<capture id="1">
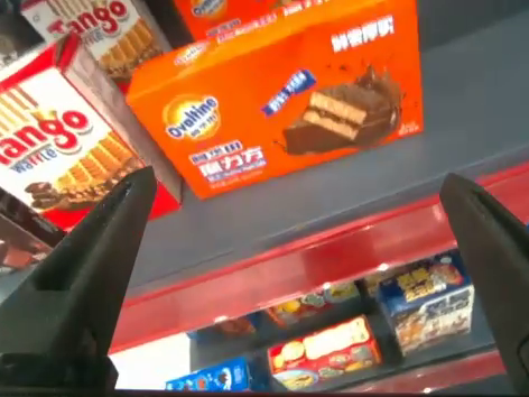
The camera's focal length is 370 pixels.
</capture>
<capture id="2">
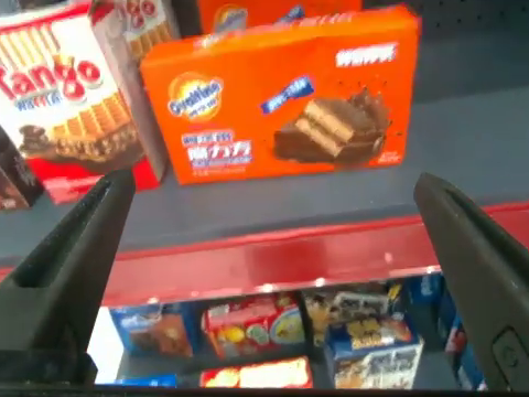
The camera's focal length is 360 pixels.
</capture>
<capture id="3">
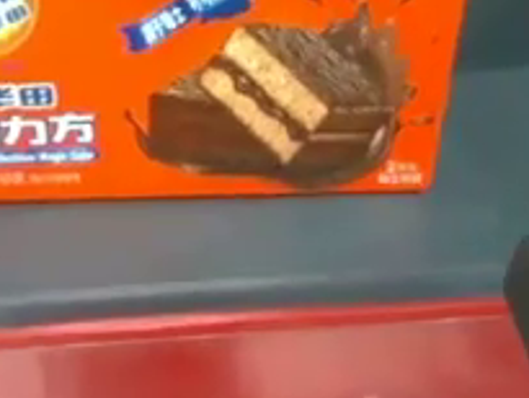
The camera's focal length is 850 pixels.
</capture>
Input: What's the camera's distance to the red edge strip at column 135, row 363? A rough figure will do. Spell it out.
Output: Twenty-two centimetres
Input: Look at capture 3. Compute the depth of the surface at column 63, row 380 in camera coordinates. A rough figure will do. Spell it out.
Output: Twenty-two centimetres
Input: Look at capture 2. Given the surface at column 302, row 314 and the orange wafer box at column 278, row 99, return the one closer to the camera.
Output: The orange wafer box at column 278, row 99
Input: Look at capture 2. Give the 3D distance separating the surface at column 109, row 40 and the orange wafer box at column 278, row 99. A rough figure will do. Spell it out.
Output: Eleven centimetres
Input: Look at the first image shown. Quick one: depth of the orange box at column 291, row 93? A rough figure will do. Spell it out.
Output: Twenty-two centimetres
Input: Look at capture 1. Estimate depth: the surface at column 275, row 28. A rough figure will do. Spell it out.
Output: Twenty centimetres
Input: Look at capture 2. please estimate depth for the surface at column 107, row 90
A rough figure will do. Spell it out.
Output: Twenty-two centimetres
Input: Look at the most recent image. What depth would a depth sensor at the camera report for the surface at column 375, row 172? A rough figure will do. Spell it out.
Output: Twenty-eight centimetres
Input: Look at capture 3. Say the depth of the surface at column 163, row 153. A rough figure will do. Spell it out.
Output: Twenty-six centimetres
